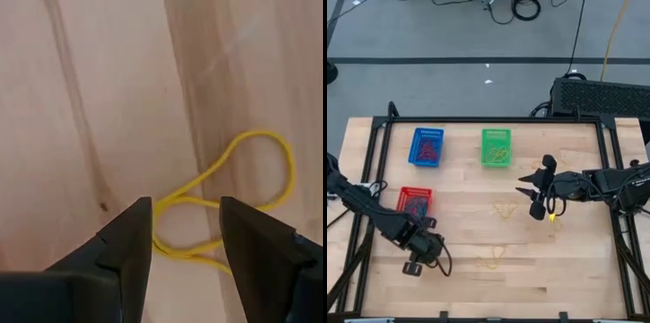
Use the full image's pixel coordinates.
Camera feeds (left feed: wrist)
1. What's the depth to the surface at (151, 93)? Use centimetres. A rough figure will do.
About 13 cm
2. Please estimate how far the surface at (217, 85) lies from the surface at (283, 85). Use centimetres. A rough figure will do.
About 3 cm
3. Please tell me the depth of the surface at (280, 51) as seen from the camera. Use centimetres. A rough figure will do.
About 13 cm
